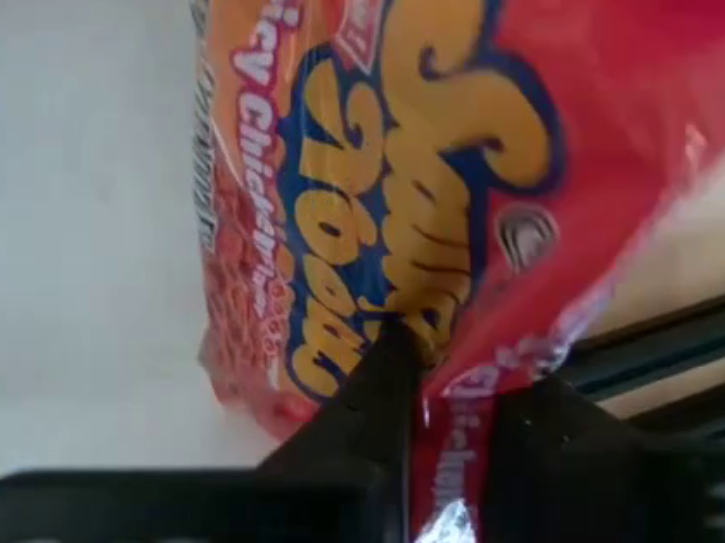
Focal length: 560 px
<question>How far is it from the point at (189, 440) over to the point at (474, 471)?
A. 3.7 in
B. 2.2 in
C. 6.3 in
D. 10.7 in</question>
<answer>C</answer>
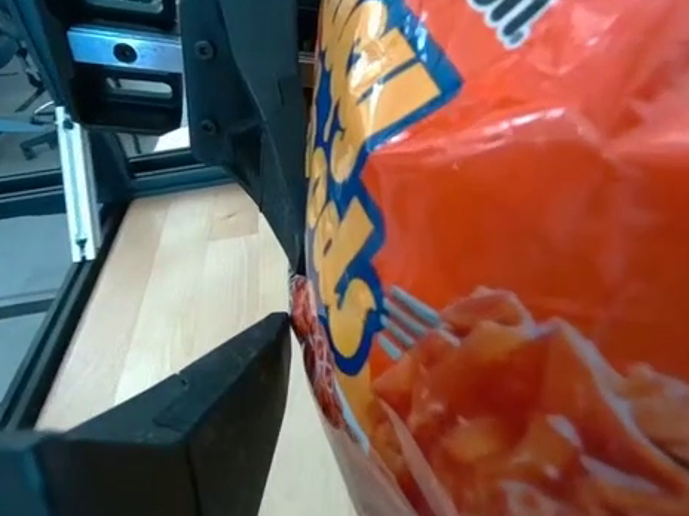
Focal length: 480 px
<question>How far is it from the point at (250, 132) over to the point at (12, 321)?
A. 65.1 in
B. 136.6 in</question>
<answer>A</answer>
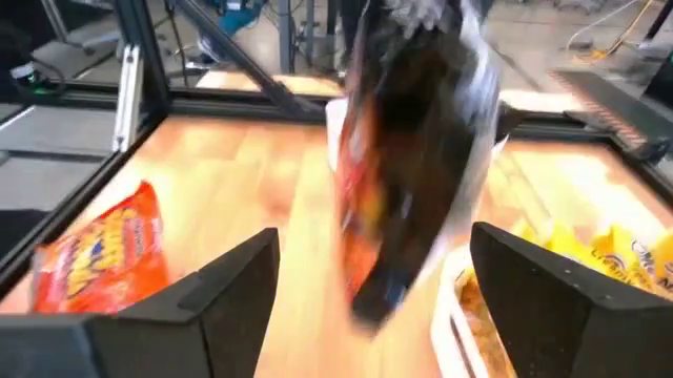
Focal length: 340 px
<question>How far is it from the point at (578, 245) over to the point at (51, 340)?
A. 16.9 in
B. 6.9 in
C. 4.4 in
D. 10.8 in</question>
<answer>D</answer>
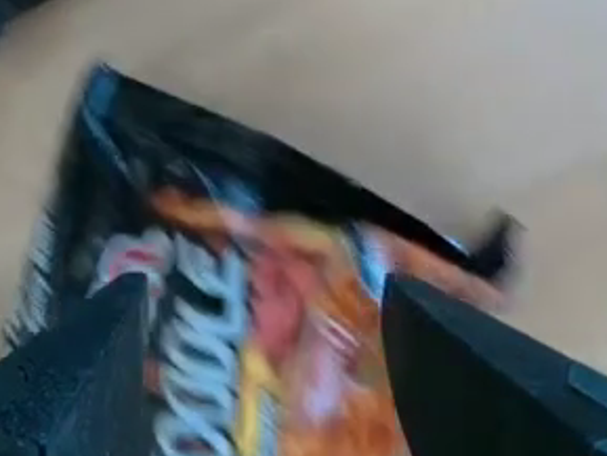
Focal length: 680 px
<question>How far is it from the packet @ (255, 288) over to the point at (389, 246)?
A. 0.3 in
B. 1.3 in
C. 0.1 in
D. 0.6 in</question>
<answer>B</answer>
